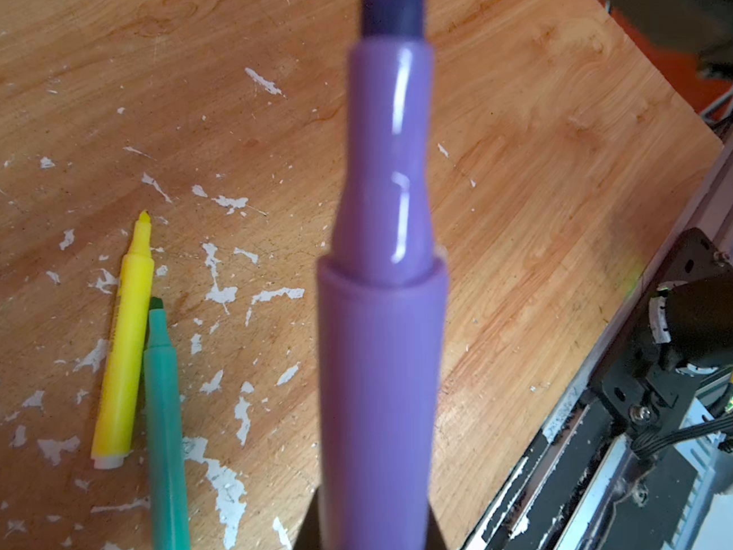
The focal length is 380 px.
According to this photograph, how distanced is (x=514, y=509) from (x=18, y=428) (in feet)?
0.901

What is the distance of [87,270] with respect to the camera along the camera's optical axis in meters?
0.203

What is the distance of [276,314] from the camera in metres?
0.226

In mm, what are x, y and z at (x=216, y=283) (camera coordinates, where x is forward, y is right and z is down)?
(221, -88, 5)

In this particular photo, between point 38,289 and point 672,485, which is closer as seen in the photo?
point 38,289

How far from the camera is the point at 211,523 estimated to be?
187 millimetres

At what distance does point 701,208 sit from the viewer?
0.374 meters

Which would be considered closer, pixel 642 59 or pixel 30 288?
pixel 30 288

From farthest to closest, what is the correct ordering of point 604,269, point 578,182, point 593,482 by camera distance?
point 578,182, point 604,269, point 593,482

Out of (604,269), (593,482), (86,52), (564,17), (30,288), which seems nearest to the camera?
(30,288)

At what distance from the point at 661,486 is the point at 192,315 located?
0.336 meters

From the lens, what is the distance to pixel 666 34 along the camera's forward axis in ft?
0.222

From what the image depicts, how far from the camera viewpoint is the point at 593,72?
385mm

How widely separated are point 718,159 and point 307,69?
427 millimetres

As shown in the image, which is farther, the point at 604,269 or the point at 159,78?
the point at 604,269

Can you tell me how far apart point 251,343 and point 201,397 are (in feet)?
0.120

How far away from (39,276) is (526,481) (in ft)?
1.003

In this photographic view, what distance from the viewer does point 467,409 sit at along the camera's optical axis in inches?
9.61

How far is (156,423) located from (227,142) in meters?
0.162

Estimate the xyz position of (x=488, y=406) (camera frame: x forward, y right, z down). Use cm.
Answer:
(24.9, 8.0, 8.1)

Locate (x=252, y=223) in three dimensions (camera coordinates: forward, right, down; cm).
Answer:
(23.8, -7.1, -3.0)

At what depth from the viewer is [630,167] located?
36.0 centimetres

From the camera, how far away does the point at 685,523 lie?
0.880 ft
